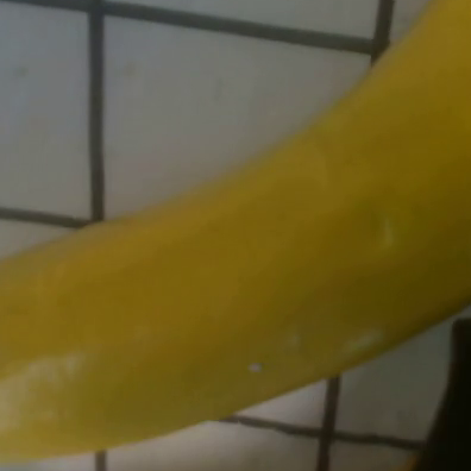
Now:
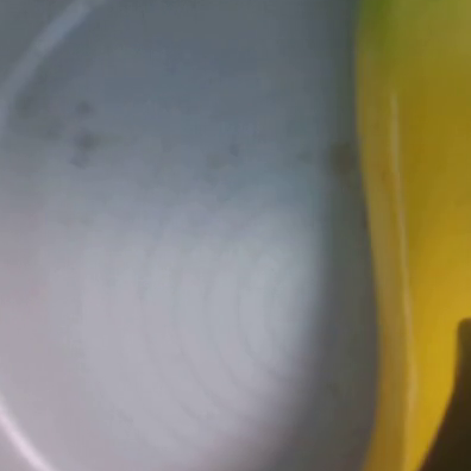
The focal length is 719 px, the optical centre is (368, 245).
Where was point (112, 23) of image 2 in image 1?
out of view
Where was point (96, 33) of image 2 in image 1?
out of view
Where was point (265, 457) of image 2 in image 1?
out of view
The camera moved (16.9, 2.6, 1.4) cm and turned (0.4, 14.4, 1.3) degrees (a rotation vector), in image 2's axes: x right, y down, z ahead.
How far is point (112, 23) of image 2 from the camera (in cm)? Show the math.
In image 1: out of view, so can't triangulate
Depth by eye ≈ 14.0 cm
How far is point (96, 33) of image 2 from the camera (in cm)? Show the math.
In image 1: out of view, so can't triangulate
Depth by eye ≈ 14.0 cm
